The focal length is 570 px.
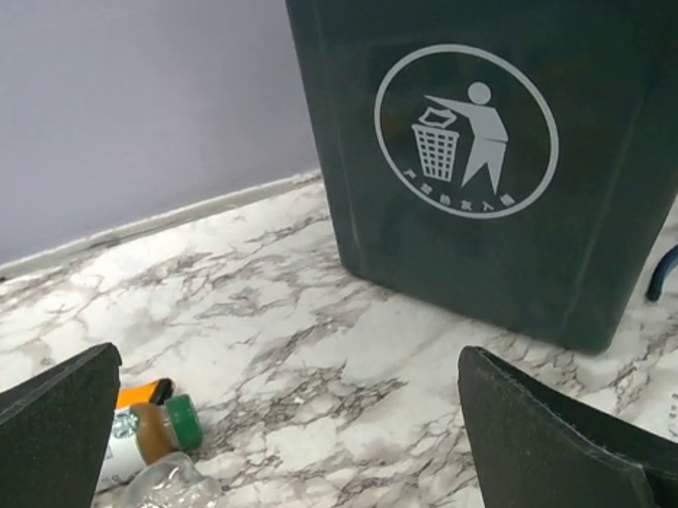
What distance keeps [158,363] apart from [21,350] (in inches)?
6.02

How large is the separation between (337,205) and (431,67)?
17.5cm

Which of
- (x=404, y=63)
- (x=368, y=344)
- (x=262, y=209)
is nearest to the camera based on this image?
(x=404, y=63)

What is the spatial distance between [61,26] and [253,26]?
197 mm

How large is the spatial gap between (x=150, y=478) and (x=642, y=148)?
1.234 feet

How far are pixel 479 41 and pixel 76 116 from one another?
1.501 feet

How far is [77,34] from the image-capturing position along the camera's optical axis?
571mm

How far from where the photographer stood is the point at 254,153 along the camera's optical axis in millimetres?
725

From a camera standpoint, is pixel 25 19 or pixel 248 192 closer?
pixel 25 19

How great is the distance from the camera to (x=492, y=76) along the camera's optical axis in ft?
1.16

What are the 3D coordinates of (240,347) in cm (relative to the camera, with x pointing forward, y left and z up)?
(52.4, 9.2, -8.7)

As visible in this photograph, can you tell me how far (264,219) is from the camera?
26.66 inches

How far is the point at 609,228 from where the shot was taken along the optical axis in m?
0.38

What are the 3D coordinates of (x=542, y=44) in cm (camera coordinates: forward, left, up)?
(32.7, -11.3, 11.6)

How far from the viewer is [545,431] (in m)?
0.09

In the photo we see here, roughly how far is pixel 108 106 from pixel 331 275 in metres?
0.31

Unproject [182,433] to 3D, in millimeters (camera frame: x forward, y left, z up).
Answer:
(418, 119, -135)

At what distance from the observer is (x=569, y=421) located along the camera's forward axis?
93 mm

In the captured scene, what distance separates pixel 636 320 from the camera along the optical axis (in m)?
0.51

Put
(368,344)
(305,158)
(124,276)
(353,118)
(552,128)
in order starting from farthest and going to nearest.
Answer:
(305,158), (124,276), (368,344), (353,118), (552,128)

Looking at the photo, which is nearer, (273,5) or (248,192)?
(273,5)

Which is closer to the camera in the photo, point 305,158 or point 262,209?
point 262,209

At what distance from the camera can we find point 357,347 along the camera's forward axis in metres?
0.51
